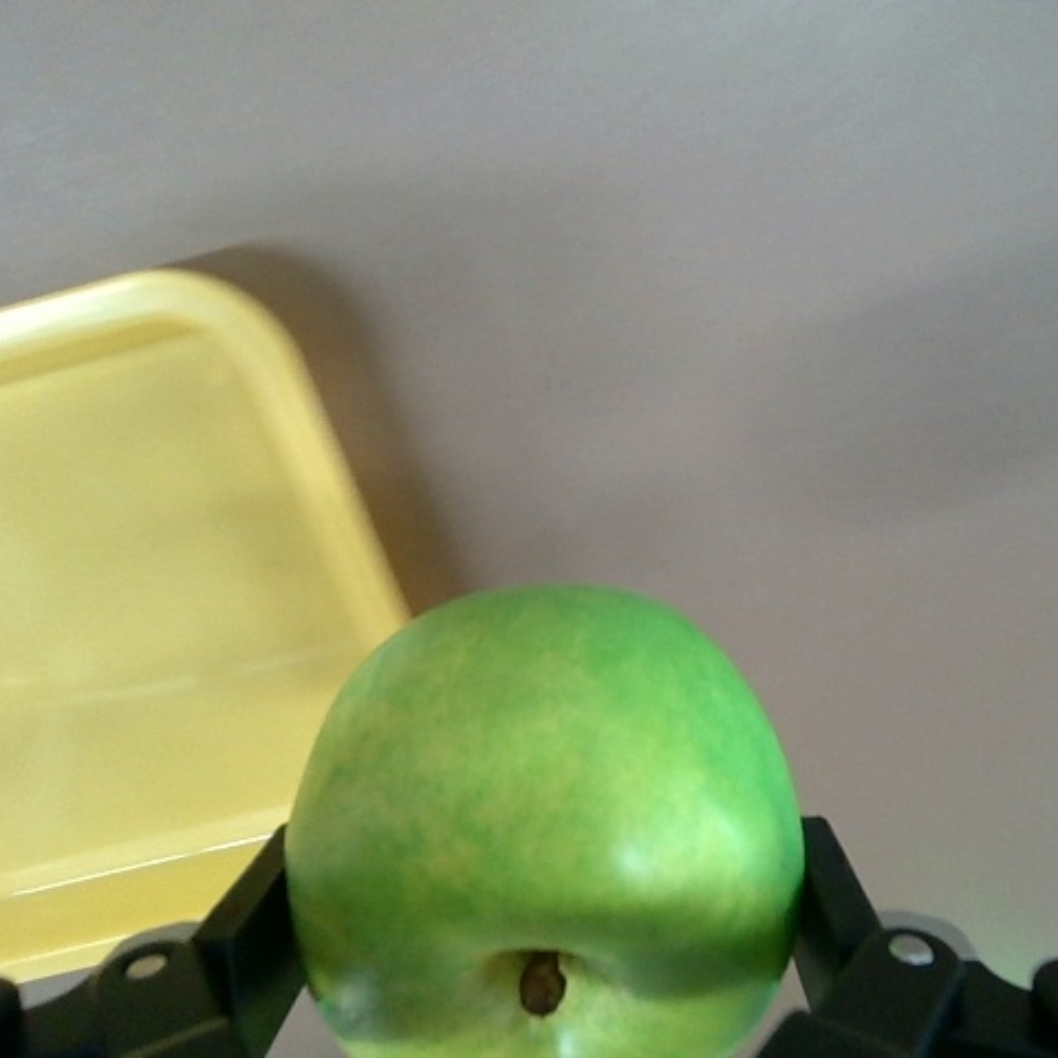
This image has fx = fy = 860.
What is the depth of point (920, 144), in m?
0.27
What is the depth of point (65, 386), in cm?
28.1
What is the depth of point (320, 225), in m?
0.27
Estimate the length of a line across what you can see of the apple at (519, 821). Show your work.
Physical size ≈ 7.5 cm
Edges: (289, 821), (799, 821)
Size in the image = 799 − 289 = 510 px
